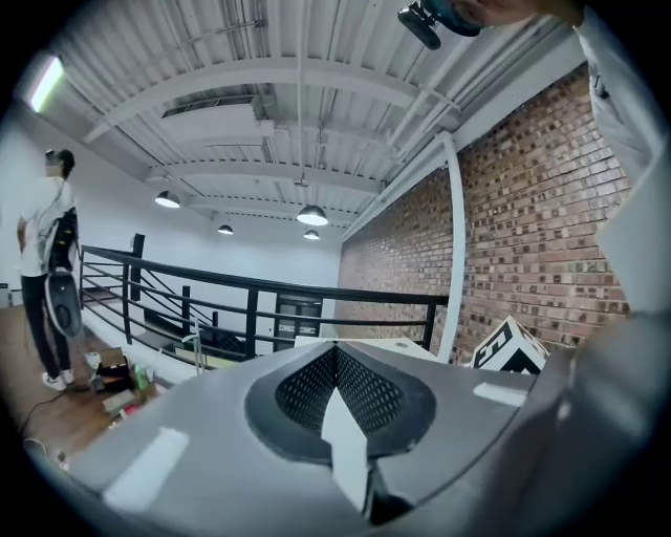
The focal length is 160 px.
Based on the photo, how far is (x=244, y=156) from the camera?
90.68 inches

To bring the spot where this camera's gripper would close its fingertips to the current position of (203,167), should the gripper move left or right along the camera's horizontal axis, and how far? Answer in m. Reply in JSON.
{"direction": "left", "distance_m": 2.595}

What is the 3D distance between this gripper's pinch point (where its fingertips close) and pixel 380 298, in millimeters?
1061

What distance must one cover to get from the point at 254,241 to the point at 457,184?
221.42 inches

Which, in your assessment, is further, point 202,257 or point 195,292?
point 202,257

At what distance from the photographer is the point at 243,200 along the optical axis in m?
4.125

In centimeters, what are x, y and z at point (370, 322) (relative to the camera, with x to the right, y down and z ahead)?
(26.1, 43.0, 115.8)

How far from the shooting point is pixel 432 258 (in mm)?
1504

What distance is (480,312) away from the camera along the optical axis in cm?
89.2

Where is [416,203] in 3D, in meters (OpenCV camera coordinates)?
(1.037, -0.809, 1.843)

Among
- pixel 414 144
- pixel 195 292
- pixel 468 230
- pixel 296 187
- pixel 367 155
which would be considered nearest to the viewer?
pixel 468 230

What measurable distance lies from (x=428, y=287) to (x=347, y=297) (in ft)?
3.266

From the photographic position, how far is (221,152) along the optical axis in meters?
2.106

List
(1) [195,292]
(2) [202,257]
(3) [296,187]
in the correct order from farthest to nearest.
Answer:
(2) [202,257] → (1) [195,292] → (3) [296,187]

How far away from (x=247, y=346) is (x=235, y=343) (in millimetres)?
5155

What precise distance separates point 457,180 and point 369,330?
8.545 feet

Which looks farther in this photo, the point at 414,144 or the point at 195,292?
the point at 195,292

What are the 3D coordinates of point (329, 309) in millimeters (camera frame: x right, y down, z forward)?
(-277, 1785, 6338)

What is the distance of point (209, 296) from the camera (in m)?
4.369

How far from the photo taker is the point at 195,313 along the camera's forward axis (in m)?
3.868

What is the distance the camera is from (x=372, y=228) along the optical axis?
3.313 m

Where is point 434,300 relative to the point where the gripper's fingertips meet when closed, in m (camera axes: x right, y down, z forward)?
(0.805, 0.230, 1.068)

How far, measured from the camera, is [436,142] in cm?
119.5

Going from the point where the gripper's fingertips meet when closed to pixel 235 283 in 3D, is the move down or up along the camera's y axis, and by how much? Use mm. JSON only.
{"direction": "down", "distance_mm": 66}

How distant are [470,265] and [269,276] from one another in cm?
534.1

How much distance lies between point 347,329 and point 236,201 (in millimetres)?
4908

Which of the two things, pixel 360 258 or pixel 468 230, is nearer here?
pixel 468 230
